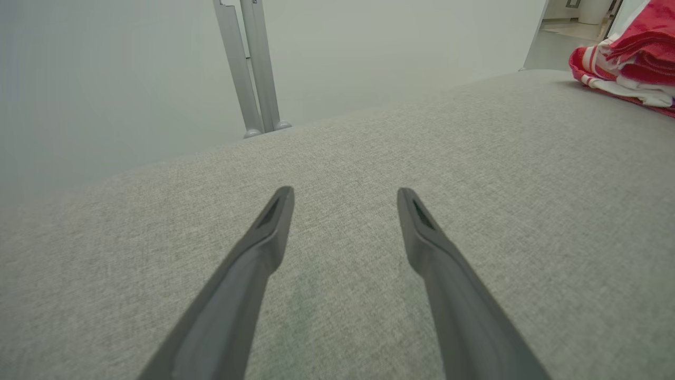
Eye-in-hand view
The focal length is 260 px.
| depth gap the grey post near (258, 68) vs the surface at (331, 208) (centimeters) | 34 |
| point-to-point distance the grey post near (258, 68)–the surface at (608, 171) (centimeters) | 52 |
| the surface at (121, 114) depth (from camera) (centimeters) | 42 |
| the surface at (483, 235) or the surface at (104, 96) in front | surface at (483, 235) |
